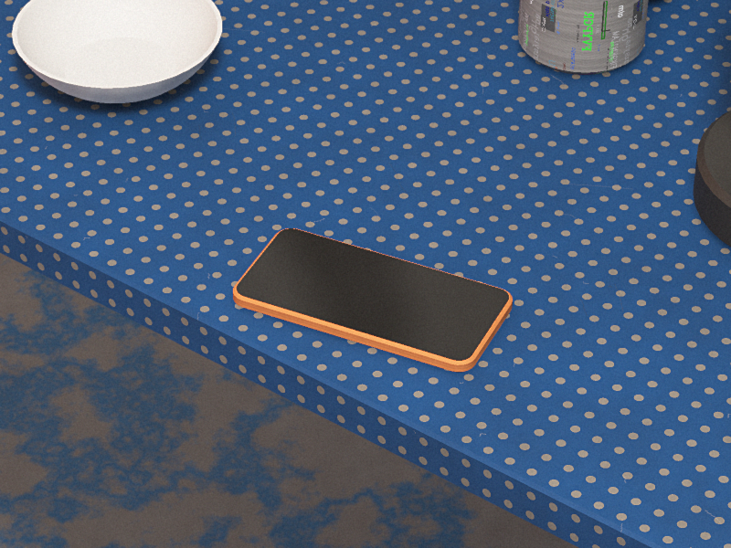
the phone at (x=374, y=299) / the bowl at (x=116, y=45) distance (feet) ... 1.0
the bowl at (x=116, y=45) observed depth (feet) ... 5.5
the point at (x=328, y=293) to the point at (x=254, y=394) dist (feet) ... 3.5
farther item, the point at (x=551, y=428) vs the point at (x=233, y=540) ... point at (x=233, y=540)
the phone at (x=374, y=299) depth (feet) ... 4.8
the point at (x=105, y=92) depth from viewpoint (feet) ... 5.2
